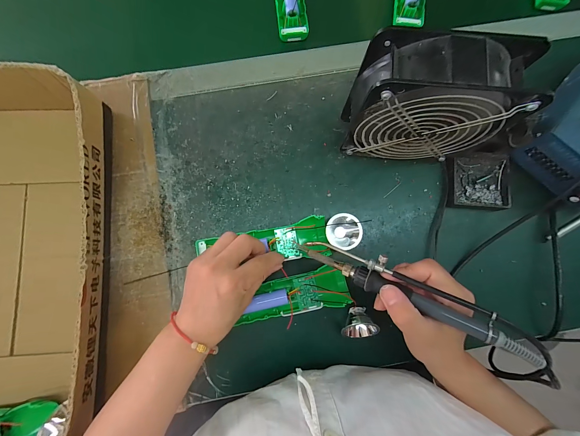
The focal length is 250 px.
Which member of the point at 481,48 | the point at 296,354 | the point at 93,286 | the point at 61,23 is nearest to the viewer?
the point at 481,48

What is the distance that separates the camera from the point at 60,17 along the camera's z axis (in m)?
0.405

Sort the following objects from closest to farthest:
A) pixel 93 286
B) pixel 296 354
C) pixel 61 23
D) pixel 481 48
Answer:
pixel 481 48 < pixel 93 286 < pixel 296 354 < pixel 61 23

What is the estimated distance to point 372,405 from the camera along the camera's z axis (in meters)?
0.216

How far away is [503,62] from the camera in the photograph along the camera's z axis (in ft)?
0.657

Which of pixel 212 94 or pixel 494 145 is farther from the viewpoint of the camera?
pixel 212 94

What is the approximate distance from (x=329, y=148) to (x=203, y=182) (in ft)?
0.569

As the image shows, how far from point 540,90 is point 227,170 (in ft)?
1.383

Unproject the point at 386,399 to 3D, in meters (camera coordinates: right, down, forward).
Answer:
(0.085, 0.161, 0.222)

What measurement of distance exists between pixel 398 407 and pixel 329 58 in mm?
397

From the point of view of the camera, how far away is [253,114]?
1.110 ft

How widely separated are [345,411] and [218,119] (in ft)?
1.151

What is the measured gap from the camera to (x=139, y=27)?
46.1 centimetres

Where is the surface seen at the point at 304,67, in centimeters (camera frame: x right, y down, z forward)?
(2.0, -20.3, 33.9)

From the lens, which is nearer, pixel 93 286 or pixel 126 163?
pixel 93 286

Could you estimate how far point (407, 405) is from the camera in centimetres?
21.8

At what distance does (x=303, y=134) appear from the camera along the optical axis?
33.8 centimetres

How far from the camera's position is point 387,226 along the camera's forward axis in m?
0.330

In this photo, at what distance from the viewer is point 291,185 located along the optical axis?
334 millimetres

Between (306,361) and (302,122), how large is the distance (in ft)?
1.006

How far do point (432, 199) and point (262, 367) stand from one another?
306 mm

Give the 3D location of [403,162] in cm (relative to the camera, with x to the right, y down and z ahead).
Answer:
(15.0, -7.4, 33.0)
